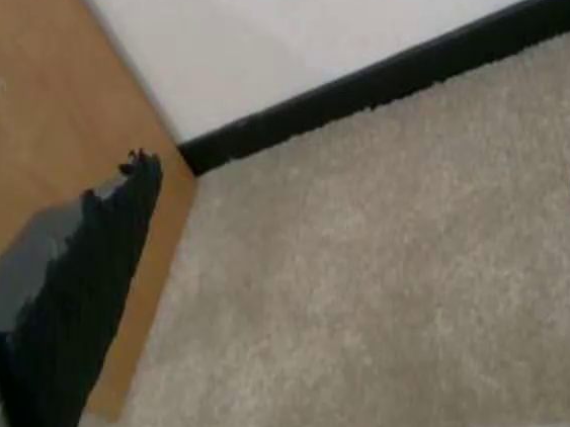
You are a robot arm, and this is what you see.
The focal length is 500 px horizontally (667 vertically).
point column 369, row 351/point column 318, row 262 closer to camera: point column 369, row 351
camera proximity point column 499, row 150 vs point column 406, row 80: point column 499, row 150
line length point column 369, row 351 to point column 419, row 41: 31 cm
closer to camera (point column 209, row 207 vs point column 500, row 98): point column 500, row 98
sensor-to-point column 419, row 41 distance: 62 cm
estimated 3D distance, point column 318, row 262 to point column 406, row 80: 23 cm
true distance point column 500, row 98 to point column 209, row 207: 44 cm
